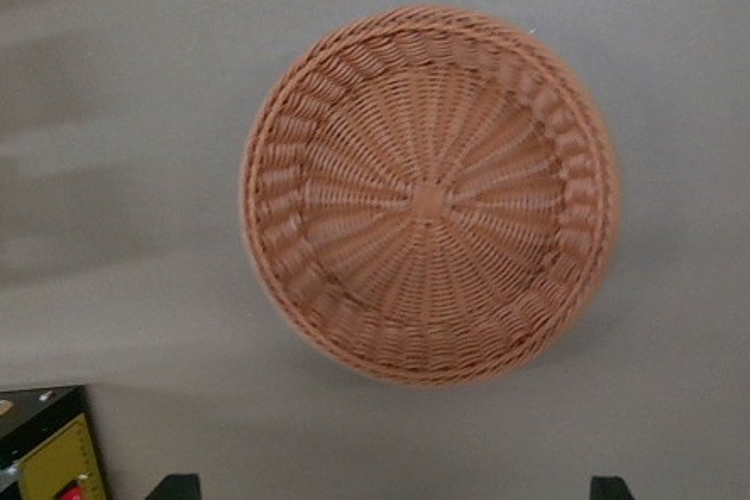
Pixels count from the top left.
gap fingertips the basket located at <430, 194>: 405 mm
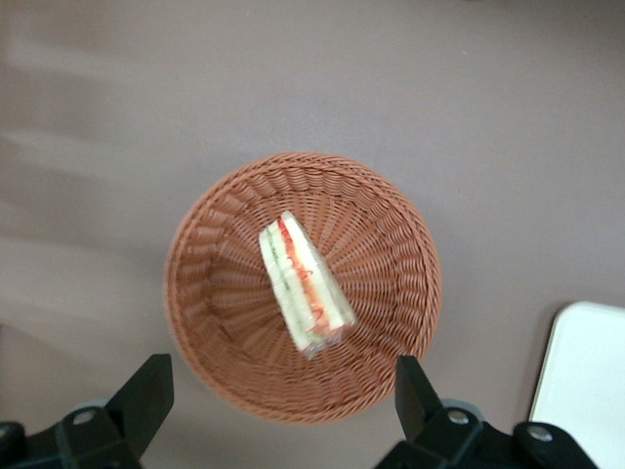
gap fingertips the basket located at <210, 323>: 300 mm
